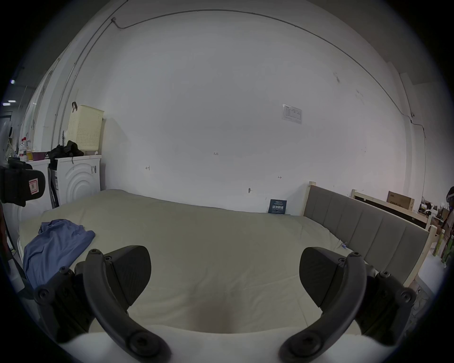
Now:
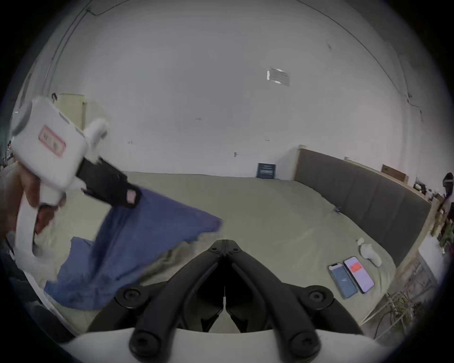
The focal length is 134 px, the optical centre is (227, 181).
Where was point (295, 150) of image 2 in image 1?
[306, 187]
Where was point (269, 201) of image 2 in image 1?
[281, 239]
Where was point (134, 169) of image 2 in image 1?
[151, 195]
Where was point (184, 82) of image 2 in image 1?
[204, 116]
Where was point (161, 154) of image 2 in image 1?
[178, 184]
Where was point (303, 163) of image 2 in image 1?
[312, 200]
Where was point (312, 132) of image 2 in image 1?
[321, 168]
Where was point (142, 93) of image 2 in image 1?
[163, 122]
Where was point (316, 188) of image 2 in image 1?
[325, 224]
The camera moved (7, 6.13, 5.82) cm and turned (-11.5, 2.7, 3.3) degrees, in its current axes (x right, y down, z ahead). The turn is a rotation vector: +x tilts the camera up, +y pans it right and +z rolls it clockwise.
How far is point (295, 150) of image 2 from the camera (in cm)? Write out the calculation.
Same point in image 1: (306, 187)
Lens distortion: too large to triangulate
Depth ≈ 118.9 cm
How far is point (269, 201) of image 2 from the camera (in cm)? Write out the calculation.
Same point in image 1: (281, 239)
Lens distortion: too large to triangulate
Depth ≈ 72.3 cm
